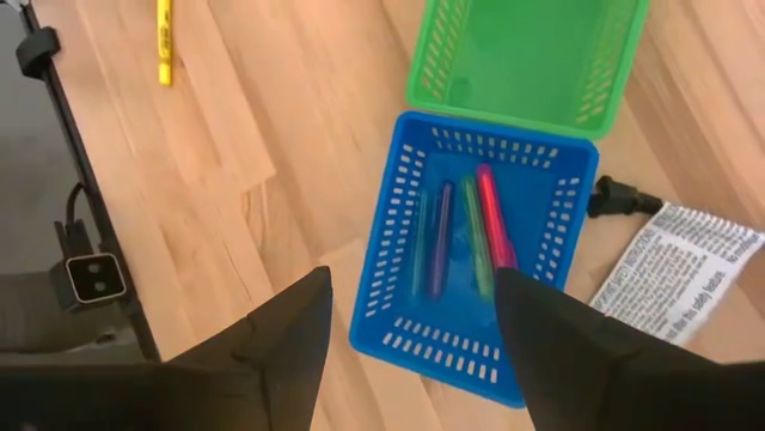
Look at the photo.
how far r the fingers from the printed paper slip at (669, 275)
Use a full sentence.
The gap between the jaw tips and the printed paper slip at (669, 275) is about 0.22 metres.
